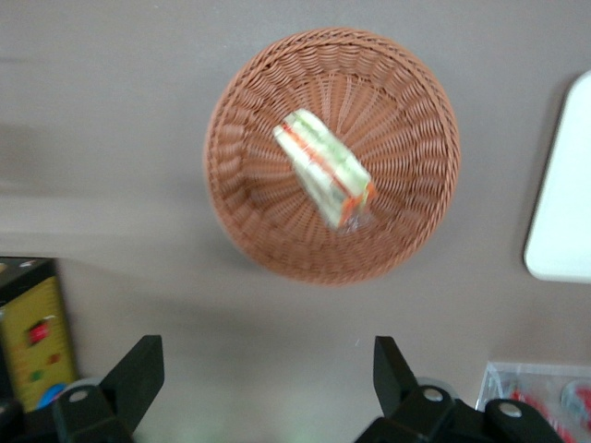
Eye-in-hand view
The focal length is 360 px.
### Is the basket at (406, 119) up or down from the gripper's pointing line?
up

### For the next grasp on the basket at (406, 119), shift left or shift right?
right

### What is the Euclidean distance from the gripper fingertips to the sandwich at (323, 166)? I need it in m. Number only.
0.235

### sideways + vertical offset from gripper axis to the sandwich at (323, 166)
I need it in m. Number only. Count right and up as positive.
[0.039, 0.078]

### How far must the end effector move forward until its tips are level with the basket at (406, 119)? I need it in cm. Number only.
29.7

